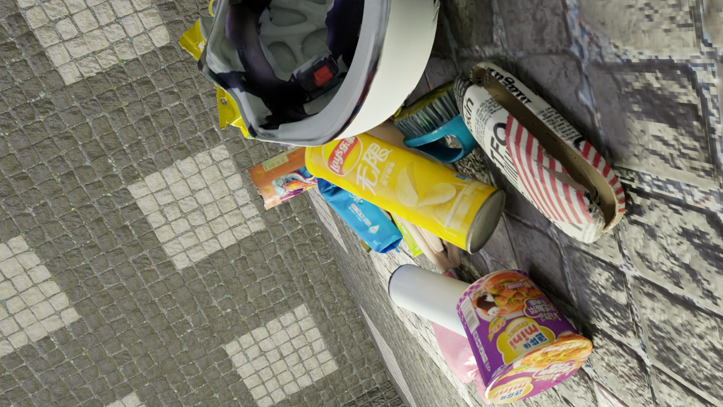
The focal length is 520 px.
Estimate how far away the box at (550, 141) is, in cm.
37.9
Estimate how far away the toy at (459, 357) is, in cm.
77.8
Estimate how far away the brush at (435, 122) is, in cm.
51.2
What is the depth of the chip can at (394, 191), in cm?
54.7
